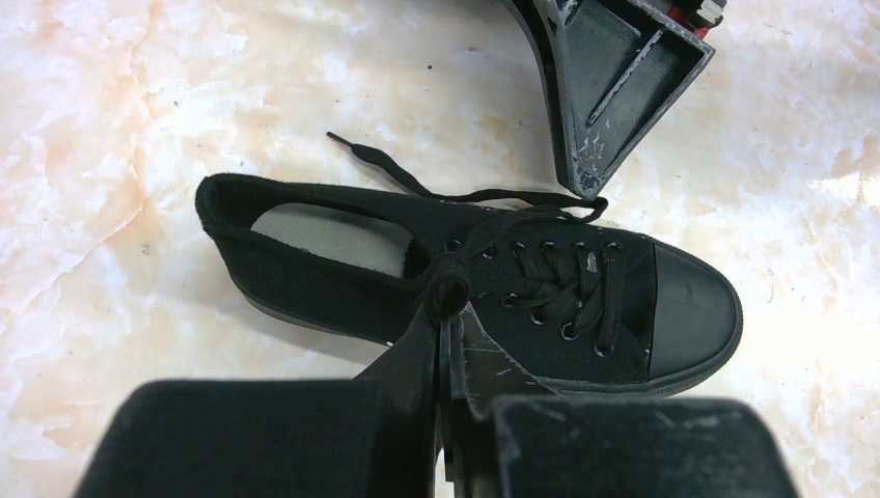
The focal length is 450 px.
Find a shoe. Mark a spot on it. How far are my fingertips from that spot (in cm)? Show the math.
Where the fingertips would meet: pixel (447, 307), depth ~ 14.9 cm
Shoe: pixel (606, 310), depth ~ 20.2 cm
Ahead = object depth - fingertip depth = 20.2 - 14.9 = 5.3 cm
Right of the fingertips ~ 7.2 cm
Down from the fingertips ~ 0.9 cm
Straight-line distance = sqrt(ahead**2 + right**2 + down**2) = sqrt(5.3**2 + 7.2**2 + 0.9**2) = 9.0 cm
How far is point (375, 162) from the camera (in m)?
0.260
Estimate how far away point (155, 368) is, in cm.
21.7
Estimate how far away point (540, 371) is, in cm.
20.6
